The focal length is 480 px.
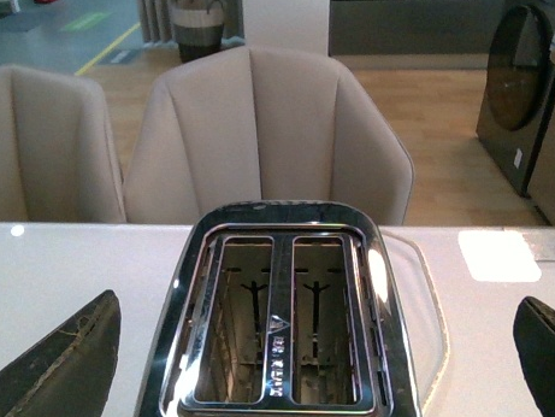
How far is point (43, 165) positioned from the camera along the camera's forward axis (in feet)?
2.796

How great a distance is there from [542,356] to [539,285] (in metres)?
0.594

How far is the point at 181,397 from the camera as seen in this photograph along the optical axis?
0.262 metres

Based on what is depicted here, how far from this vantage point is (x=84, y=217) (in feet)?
2.672

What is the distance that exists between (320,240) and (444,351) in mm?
245

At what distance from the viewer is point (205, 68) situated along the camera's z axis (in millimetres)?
848

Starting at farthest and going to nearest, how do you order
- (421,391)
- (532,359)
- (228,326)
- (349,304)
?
(421,391) → (228,326) → (349,304) → (532,359)

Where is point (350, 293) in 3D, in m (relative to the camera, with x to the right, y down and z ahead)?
(0.049, 0.057, 0.324)

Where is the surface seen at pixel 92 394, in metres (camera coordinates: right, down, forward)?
(-0.034, 0.034, 0.087)

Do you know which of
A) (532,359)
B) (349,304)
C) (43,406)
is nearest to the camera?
(43,406)

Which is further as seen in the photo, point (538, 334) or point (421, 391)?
point (421, 391)

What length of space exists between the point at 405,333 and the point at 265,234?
5.27 inches

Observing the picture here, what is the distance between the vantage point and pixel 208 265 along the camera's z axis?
0.355 meters

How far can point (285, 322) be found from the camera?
299 millimetres

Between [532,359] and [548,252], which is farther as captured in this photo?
[548,252]

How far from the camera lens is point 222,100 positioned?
0.862 metres

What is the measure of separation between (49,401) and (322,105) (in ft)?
2.767

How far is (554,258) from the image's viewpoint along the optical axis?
64.7cm

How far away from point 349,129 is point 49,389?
2.747ft

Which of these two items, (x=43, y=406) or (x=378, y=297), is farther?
(x=378, y=297)

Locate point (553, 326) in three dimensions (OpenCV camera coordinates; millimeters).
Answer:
(51, 22, 88)

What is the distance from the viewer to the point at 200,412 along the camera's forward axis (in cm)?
25.1

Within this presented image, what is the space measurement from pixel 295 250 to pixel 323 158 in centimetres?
54.8
